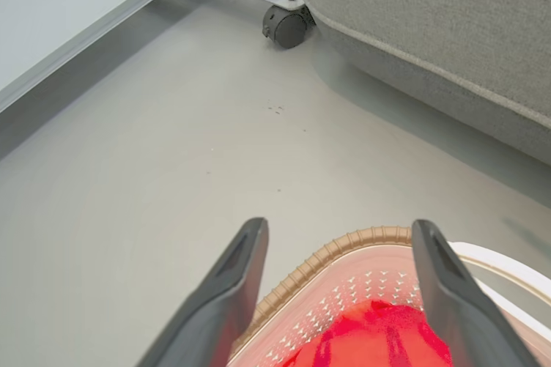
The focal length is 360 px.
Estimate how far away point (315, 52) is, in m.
0.527
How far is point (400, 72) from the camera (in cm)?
37.4
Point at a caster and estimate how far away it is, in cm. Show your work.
Position in the image: (285, 22)
Endpoints: (263, 27), (307, 28)
Size in pixels = √((307 - 263)² + (28 - 27)²) = 44 px
True size ≈ 6.4 cm
Depth = focal length · true size / size in pixels = 360 · 6.4 / 44 = 52.4 cm
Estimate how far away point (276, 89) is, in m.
0.497
